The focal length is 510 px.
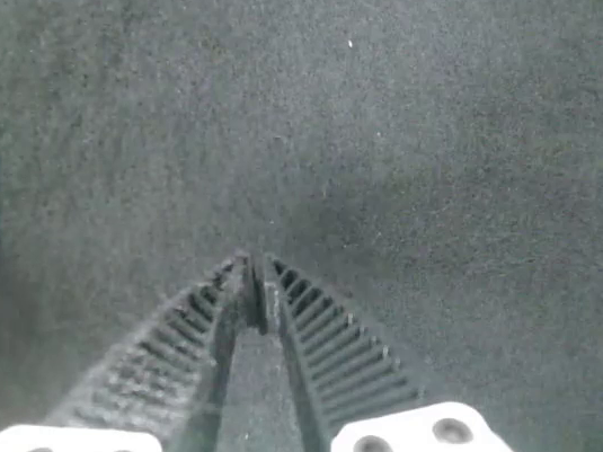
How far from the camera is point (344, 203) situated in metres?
0.155

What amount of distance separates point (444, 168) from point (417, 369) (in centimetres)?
7.9

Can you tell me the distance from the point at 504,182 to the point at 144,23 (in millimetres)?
118

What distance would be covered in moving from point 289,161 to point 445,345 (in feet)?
0.238

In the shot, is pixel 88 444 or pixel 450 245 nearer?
pixel 88 444

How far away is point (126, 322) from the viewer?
0.156 m

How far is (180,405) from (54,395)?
94 mm

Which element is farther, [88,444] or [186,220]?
[186,220]

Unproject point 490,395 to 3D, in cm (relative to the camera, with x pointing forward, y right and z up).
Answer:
(15.7, 5.7, -5.0)

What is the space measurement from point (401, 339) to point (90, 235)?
99mm

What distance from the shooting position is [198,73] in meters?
0.153

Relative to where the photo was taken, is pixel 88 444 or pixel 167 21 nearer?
pixel 88 444

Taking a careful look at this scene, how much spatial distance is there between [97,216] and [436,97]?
0.109 meters

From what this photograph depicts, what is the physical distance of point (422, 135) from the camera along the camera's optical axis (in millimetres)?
154

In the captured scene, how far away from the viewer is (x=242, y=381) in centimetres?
15.7

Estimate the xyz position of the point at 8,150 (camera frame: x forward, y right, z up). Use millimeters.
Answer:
(154, -89, 23)

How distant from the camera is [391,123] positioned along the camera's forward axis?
15.3 cm

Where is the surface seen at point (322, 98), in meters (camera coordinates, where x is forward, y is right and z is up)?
(0.153, 0.006, 0.039)

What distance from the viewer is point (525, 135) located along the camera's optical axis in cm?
15.4

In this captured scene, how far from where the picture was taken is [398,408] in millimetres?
85

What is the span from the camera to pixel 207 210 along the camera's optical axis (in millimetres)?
155
